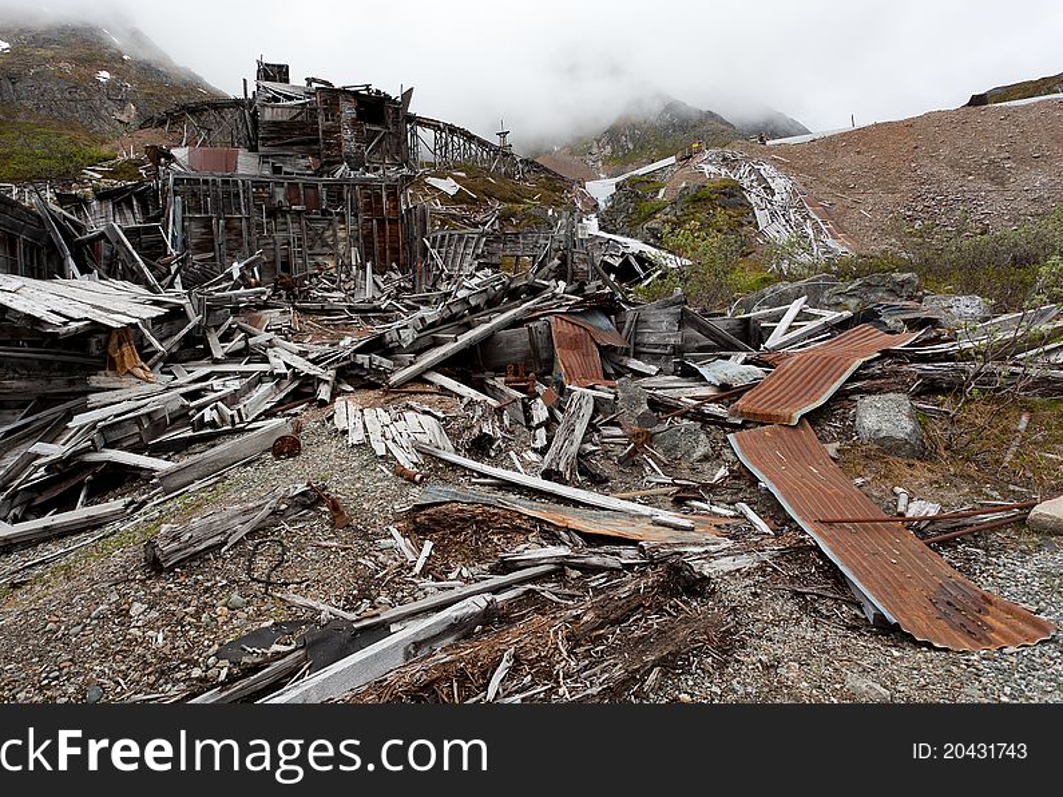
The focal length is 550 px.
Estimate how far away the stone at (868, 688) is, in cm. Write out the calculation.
Edge pixels: (844, 680), (891, 702)
Real size ≈ 34.3 cm
Apparent size = √((891 - 844)² + (702 - 680)²) = 52 px
Distance from the camera = focal length · real size / apparent size = 550 · 34.3 / 52 = 362.8 cm
